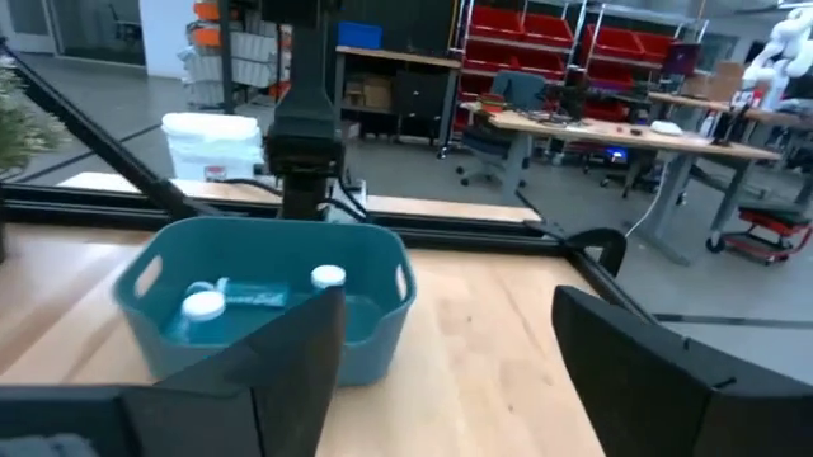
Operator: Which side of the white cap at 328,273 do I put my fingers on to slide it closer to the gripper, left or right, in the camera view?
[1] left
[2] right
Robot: 1
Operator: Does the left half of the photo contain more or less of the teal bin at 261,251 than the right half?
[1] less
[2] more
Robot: 2
